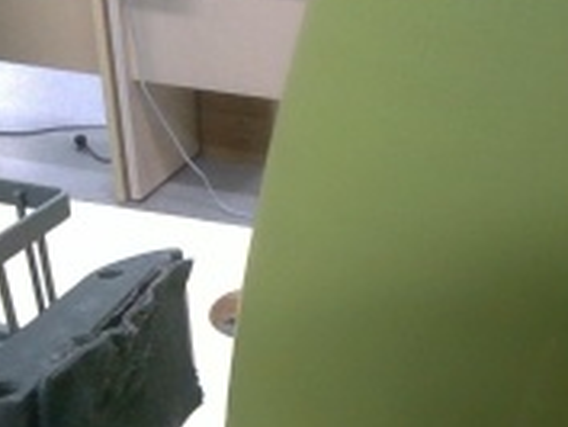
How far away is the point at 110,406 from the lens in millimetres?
77

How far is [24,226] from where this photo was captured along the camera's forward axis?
0.242 meters

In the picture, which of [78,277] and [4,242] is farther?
[78,277]

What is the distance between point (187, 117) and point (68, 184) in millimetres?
364

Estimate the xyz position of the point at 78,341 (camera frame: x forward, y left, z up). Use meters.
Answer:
(0.075, 0.020, -0.013)

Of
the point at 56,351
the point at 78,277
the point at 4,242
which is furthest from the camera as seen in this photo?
the point at 78,277

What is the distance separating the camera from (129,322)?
80 millimetres

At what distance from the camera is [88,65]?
5.739ft

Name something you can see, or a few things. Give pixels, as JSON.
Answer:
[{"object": "bottle", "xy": [566, 171]}]

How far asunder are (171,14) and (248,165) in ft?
1.940

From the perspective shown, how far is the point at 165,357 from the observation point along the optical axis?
86mm

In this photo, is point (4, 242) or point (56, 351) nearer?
point (56, 351)

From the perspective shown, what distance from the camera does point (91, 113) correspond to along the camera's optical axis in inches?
93.20

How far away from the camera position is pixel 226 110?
2.087 meters

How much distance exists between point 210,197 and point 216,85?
14.47 inches

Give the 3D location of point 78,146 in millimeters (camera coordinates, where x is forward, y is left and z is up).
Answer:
(2238, 599, 200)

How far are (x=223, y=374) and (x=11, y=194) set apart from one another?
0.401 ft

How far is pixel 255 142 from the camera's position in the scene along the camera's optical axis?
83.44 inches
